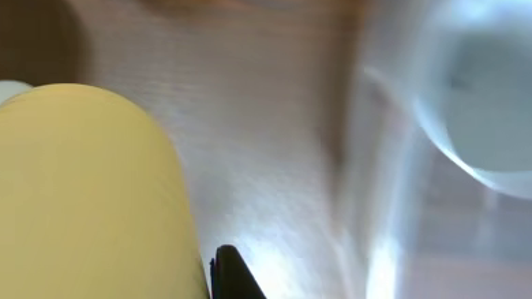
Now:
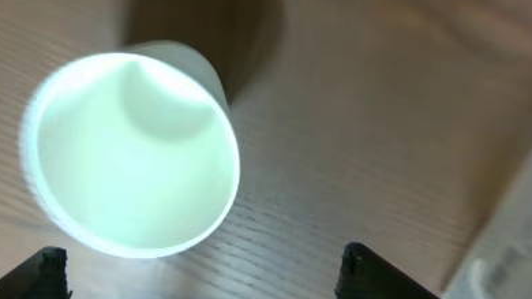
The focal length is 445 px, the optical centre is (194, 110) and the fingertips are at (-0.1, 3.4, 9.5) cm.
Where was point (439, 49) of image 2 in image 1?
[234, 15]
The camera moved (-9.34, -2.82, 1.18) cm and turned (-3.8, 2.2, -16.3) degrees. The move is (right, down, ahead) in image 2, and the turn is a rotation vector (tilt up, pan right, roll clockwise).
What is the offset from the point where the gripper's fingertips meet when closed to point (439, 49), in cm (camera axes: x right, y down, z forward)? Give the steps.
In image 1: (234, 15)
Lens distortion: small
Without the rotation = (234, 15) rotated by (3.8, -2.2, 16.3) degrees = (247, -3)
Parallax in x = 247 - 439 = -192 px
Pixels from centre = 247 - 194 = 53 px
Depth = (focal length * move right - pixels from centre * move ahead) / parallax = (445 * (-9.34) - 53 * 1.18) / (-192) = (-4156.3 - 62.54) / (-192) = -4218.84 / (-192) = 22.0 cm
Right of the camera ≈ 12.3 cm
Down from the camera ≈ -3.0 cm
Offset = (right, down, depth) - fingertips = (12.3, -3.0, 22.0) - (-0.1, 3.4, 9.5) = (12.4, -6.4, 12.5) cm
Would closing now pinch that exact spot? no
